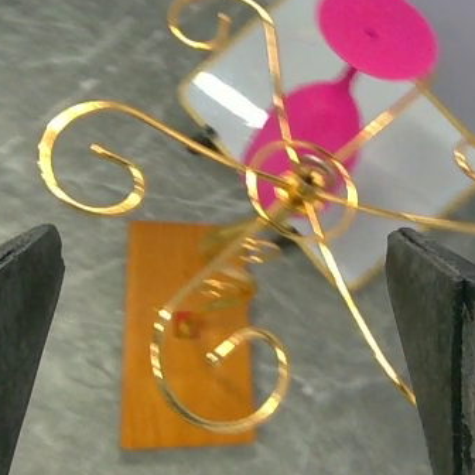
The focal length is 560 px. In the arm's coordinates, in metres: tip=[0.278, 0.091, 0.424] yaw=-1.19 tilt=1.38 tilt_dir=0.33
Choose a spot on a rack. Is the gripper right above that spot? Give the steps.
Rack: at (306, 183)
Spot straight below the gripper: (129, 396)
Error right in the image ≈ 0.058 m
Error up in the image ≈ 0.069 m
Image right, in the arm's axes = (cos(yaw), sin(yaw)) = (cos(-1.19), sin(-1.19)) = (0.372, -0.928)
Image up, in the arm's axes = (-sin(yaw), cos(yaw)) = (0.928, 0.372)
Move = error right * image right + error up * image up = 0.058 * (0.372, -0.928) + 0.069 * (0.928, 0.372) = (0.086, -0.028) m
Target = tip + move = (0.278, 0.091) + (0.086, -0.028) = (0.364, 0.063) m
Distance to move = sqrt(0.086^2 + (-0.028)^2) = 0.090 m
Lined up (within 0.02 m)? 0.090 >= 0.02, so no
